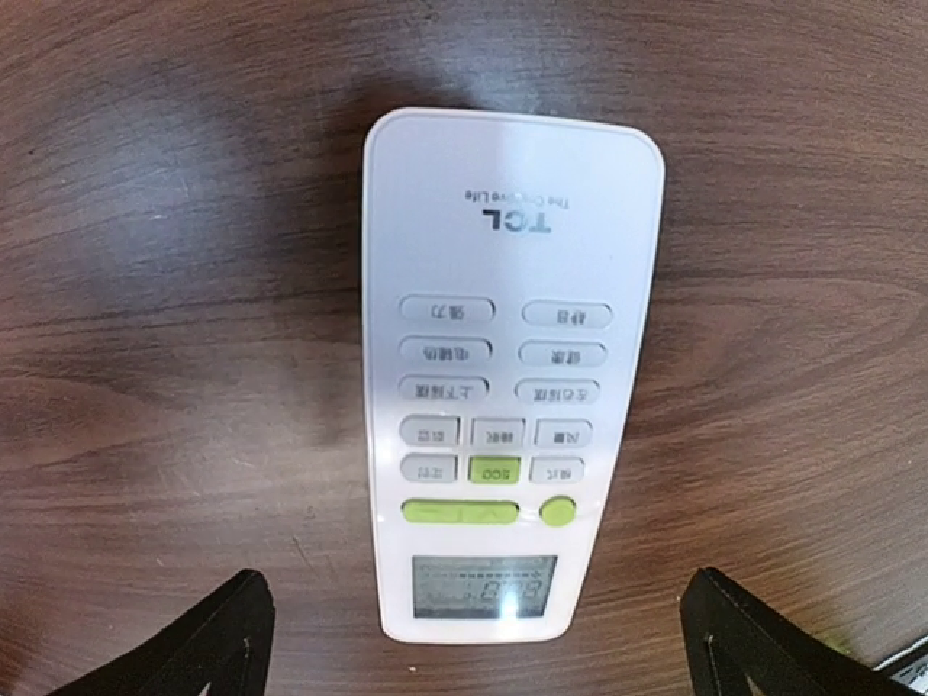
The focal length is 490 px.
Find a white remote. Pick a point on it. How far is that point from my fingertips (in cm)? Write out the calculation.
Where the fingertips would meet: pixel (478, 607), depth ≈ 9.2 cm
White remote: pixel (511, 225), depth ≈ 8.6 cm
Ahead = object depth − fingertip depth = 8.6 − 9.2 = -0.6 cm
Right of the fingertips ≈ 0.6 cm
Down from the fingertips ≈ -7.6 cm
Distance = √(ahead² + right² + down²) = √((-0.6)² + 0.6² + (-7.6)²) = 7.6 cm
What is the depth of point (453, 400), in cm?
9.7
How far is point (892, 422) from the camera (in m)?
0.131
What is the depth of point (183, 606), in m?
0.143
